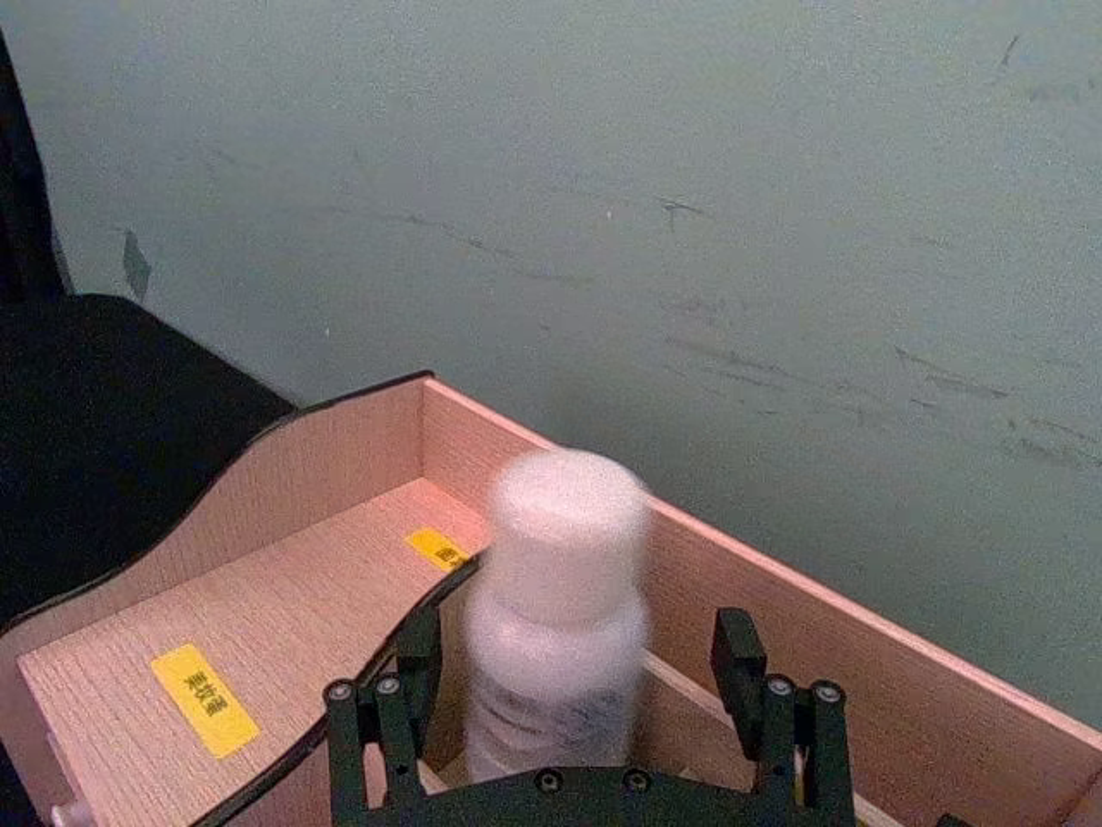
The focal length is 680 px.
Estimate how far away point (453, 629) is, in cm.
21.6
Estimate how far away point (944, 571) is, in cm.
27.3
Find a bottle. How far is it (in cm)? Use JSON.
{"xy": [557, 610], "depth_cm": 14.6}
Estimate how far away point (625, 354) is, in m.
0.340
